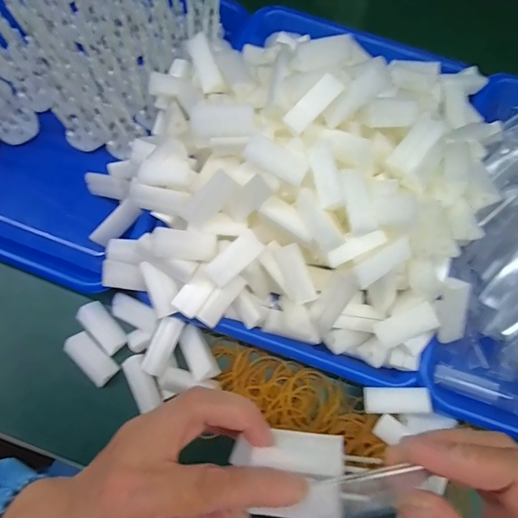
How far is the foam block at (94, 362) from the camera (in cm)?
32.2
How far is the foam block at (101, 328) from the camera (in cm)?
32.6
